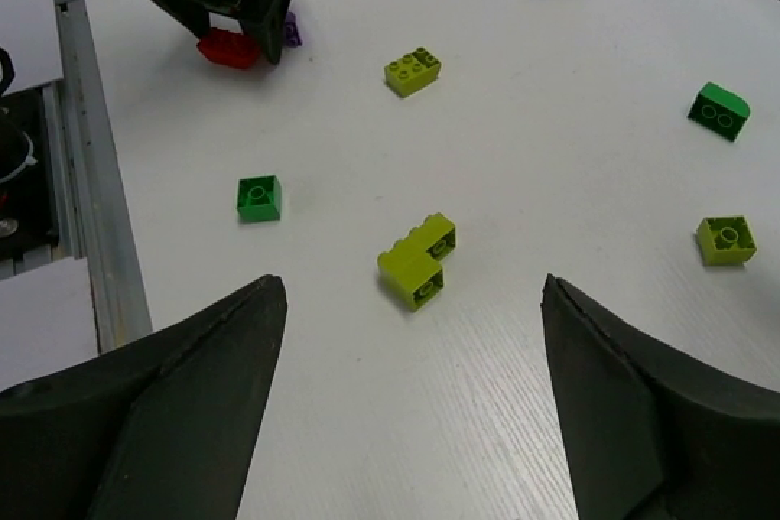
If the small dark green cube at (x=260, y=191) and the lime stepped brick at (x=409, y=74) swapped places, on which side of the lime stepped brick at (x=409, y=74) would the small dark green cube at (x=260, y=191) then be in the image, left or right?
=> right
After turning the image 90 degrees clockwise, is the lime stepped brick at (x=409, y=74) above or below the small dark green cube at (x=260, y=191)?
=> below
